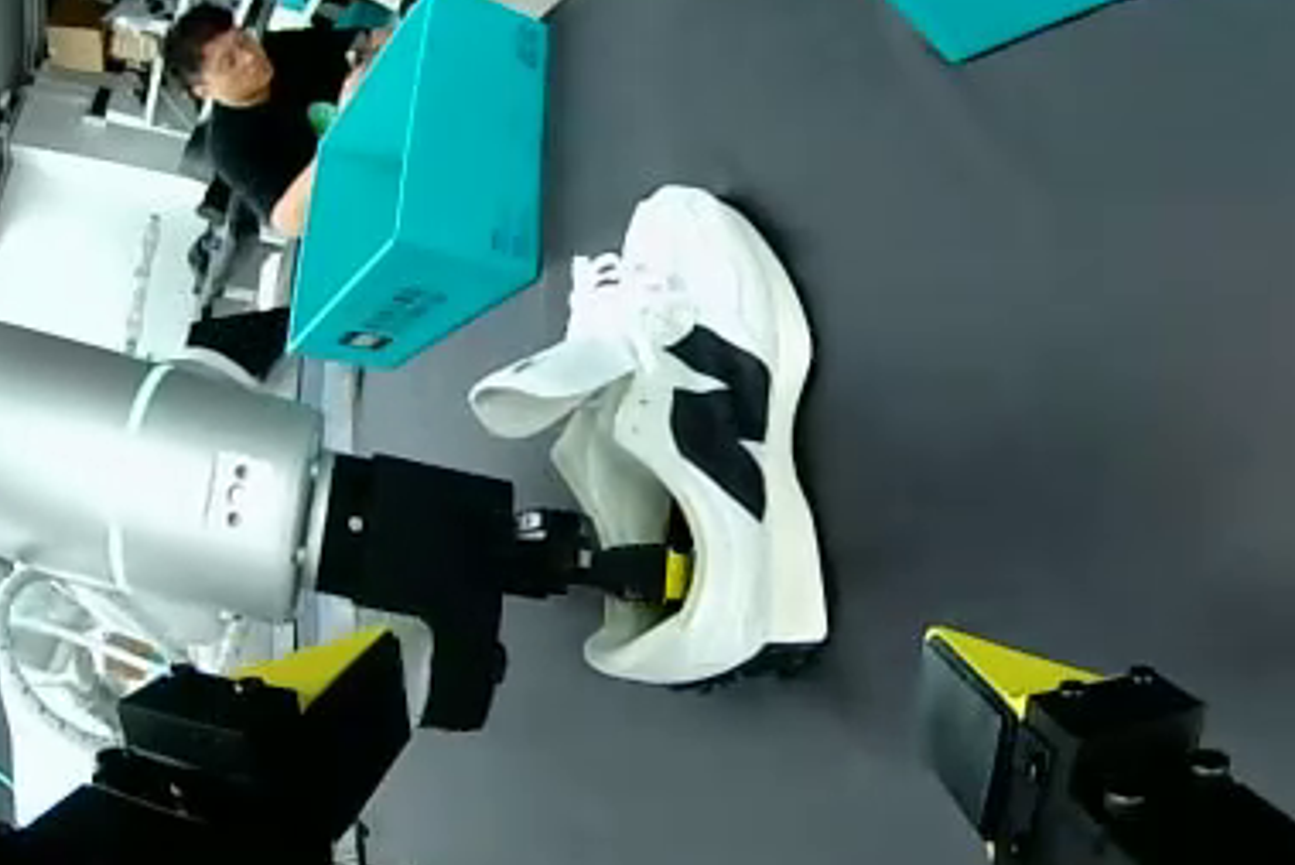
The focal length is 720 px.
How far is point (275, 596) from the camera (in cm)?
23.7
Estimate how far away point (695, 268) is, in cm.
39.9
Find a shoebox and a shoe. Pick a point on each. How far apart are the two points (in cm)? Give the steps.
Shoebox: at (425, 213), depth ~ 55.6 cm
Shoe: at (685, 357), depth ~ 36.9 cm
Gap in the image plane ~ 24.2 cm
Depth gap = 55.6 - 36.9 = 18.7 cm
Distance = sqrt(gap in the image plane**2 + depth gap**2) = sqrt(24.2**2 + 18.7**2) = 30.6 cm
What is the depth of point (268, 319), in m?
1.388
